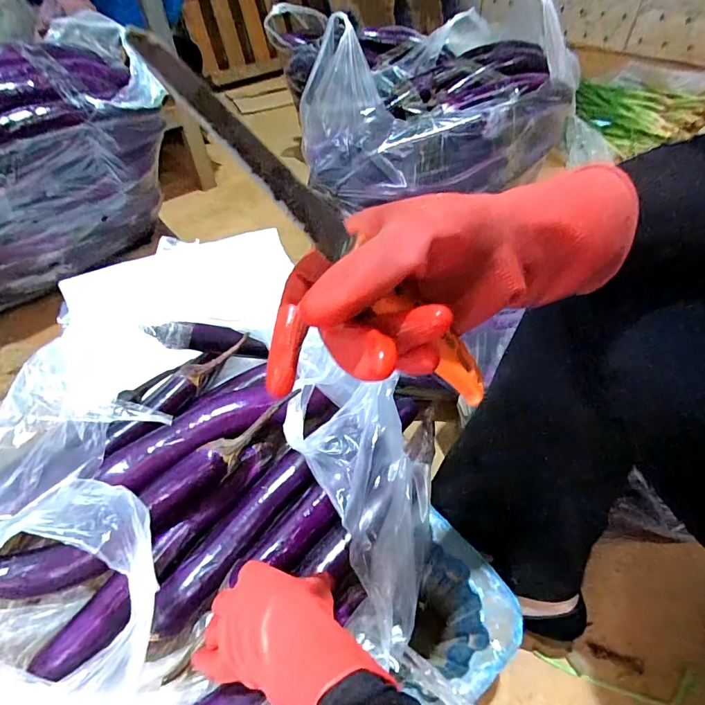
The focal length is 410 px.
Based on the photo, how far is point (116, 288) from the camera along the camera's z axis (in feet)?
2.416

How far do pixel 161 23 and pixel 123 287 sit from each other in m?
0.812

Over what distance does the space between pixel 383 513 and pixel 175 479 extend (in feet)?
0.748

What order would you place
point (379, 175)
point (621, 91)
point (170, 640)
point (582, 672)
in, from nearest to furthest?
point (170, 640), point (582, 672), point (379, 175), point (621, 91)

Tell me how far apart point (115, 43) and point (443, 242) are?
0.816 metres

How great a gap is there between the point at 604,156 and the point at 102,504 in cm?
146.7

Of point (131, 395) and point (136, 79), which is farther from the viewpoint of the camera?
point (136, 79)

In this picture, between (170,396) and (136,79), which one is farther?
(136,79)

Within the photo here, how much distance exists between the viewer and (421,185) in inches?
33.27

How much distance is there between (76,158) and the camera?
63.2 centimetres

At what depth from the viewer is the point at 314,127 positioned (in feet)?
2.678

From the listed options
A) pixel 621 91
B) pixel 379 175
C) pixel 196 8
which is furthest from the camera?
pixel 196 8

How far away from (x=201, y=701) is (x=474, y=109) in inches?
37.45

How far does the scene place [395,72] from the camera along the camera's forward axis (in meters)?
1.029

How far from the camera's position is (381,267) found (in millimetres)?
169

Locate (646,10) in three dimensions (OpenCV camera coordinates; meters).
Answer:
(1.274, -1.481, 1.788)

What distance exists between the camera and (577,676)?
487mm

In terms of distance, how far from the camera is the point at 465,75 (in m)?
0.853

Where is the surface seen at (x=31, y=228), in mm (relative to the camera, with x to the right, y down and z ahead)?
(-510, -197, 655)

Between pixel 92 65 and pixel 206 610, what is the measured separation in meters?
0.817

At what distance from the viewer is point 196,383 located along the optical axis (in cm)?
53.4

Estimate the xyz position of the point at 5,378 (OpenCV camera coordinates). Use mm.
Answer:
(-542, 41, 643)
